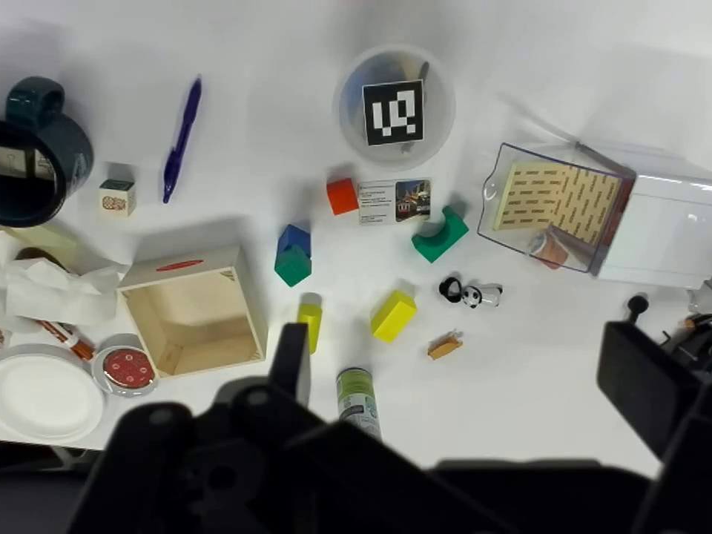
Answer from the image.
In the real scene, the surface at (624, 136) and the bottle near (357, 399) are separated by 44.1 cm, point to point.
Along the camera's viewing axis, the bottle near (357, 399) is 67.3 cm out.
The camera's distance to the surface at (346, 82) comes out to 57.7 cm.
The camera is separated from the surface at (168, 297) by 66.6 cm.
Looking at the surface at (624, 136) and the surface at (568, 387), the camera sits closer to the surface at (624, 136).
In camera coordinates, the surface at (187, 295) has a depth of 66.6 cm.
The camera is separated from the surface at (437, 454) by 83.2 cm.
